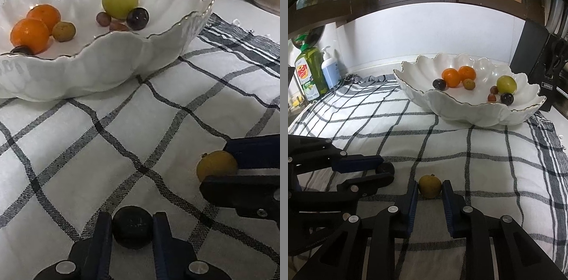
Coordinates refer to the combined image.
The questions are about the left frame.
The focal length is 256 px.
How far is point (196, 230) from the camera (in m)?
0.13
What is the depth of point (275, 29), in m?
0.32
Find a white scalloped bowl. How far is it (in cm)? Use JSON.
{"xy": [72, 76], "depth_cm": 15.7}
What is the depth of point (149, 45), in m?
0.15
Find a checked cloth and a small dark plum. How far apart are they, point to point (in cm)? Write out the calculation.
Checked cloth: at (9, 204), depth ≈ 14.5 cm
Small dark plum: at (132, 227), depth ≈ 11.8 cm
Offset across the image ≈ 7.7 cm
Depth offset = 14.5 - 11.8 = 2.7 cm
Straight-line distance = √(offset across the image² + depth offset²) = √(7.7² + 2.7²) = 8.2 cm
